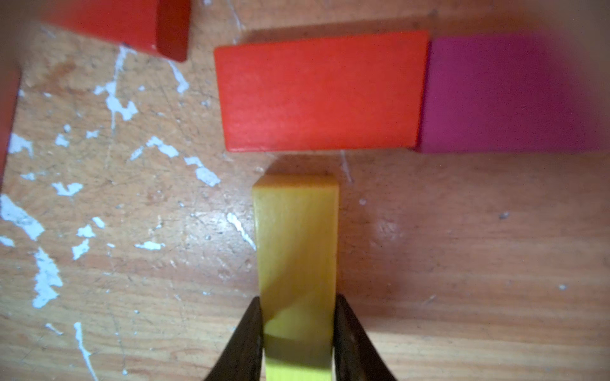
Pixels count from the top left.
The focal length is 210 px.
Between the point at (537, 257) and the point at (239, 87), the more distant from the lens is the point at (537, 257).
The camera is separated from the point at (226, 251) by 10 centimeters.
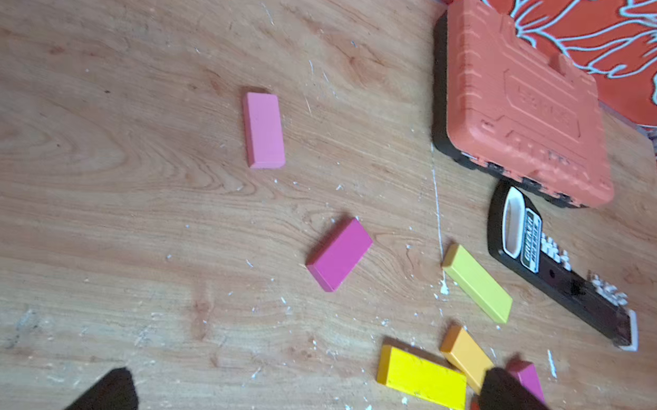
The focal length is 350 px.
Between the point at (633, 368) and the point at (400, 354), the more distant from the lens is the point at (633, 368).
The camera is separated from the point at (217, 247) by 27 centimeters.
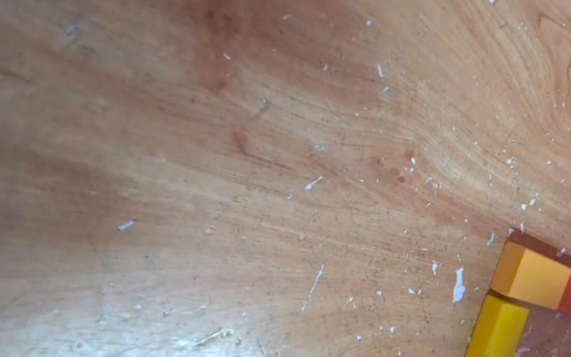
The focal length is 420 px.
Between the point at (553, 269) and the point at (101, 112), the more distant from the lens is the point at (553, 269).
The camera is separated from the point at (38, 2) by 13 centimeters.
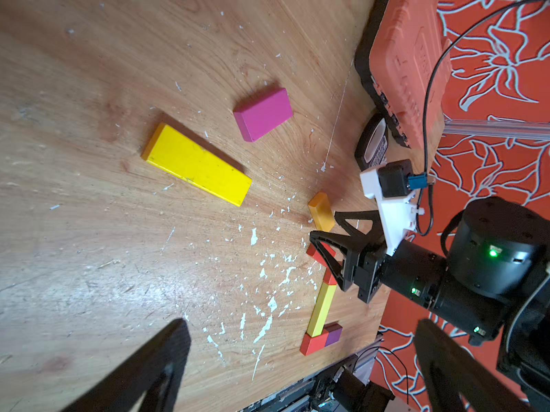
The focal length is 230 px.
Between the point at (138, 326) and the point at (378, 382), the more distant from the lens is the point at (378, 382).
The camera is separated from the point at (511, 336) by 18 centimeters.
